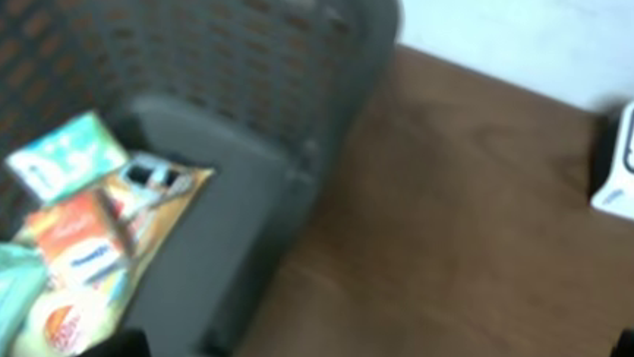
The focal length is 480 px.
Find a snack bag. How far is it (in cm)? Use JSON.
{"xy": [75, 154], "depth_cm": 40.5}
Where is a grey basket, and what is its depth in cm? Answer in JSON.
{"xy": [205, 29], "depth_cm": 40.8}
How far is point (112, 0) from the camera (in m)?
0.406
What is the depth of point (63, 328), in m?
0.384
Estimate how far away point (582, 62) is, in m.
0.592
